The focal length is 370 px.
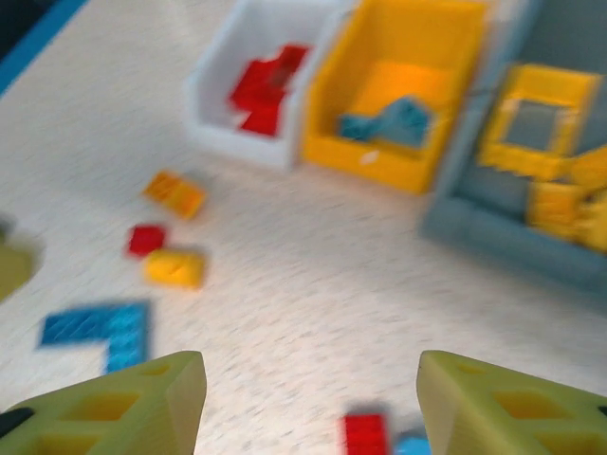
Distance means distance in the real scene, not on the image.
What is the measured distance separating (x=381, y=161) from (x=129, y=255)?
27.0 centimetres

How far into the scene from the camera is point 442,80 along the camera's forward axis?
39.4cm

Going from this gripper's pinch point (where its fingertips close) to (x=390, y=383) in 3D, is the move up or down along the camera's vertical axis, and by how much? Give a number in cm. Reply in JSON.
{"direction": "down", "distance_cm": 8.5}

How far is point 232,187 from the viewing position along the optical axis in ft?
1.294

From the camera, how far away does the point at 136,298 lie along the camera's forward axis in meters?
0.362

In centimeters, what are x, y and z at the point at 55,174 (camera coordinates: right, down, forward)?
(-30.5, -6.9, 45.0)

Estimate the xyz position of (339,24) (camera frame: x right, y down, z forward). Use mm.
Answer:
(33, -198, 353)

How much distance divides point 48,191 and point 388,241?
15.79 inches

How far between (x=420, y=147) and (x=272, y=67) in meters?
0.184

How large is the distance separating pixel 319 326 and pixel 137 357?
160 mm

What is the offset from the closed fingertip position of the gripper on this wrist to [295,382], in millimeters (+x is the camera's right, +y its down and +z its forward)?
(-9, 90, 212)

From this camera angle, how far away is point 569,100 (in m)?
0.344

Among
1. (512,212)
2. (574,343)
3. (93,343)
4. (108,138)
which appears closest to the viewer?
(574,343)

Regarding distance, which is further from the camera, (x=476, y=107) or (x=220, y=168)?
(x=220, y=168)

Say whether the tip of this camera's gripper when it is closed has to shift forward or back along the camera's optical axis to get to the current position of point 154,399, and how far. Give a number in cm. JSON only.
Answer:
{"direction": "back", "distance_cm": 2.7}

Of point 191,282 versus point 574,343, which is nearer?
point 574,343

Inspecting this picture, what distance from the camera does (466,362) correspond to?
0.081 meters

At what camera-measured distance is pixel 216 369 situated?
0.321 m

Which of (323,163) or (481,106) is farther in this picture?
(323,163)

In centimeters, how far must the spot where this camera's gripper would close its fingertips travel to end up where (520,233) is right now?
22.7

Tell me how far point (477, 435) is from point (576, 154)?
0.364m

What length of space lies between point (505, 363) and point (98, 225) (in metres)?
0.416

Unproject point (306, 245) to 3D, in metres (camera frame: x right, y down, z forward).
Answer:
(0.002, 0.014, 0.352)

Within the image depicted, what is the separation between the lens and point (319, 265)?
341mm

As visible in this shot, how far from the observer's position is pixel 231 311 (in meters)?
0.339

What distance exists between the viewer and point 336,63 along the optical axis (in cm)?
33.6

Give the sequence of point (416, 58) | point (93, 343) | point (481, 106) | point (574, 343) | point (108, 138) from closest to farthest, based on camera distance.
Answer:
point (481, 106), point (574, 343), point (93, 343), point (416, 58), point (108, 138)
